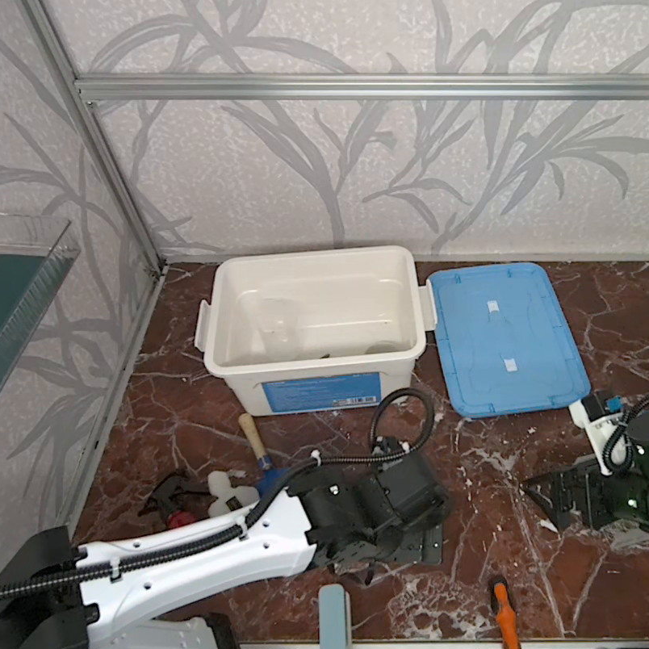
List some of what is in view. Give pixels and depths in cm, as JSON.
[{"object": "aluminium frame profile", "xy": [96, 87], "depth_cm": 95.7}, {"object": "orange handled screwdriver", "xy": [503, 597], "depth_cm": 79.3}, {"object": "grey teal bar", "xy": [336, 602], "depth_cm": 76.1}]
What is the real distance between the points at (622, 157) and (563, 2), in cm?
31.9
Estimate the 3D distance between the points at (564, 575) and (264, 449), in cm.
49.1
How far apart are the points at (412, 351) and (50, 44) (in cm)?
70.8
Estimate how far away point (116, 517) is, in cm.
89.7
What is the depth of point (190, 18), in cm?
89.9
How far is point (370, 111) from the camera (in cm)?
103.0
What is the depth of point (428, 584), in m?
0.835
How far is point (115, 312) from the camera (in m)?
1.141
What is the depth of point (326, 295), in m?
1.056
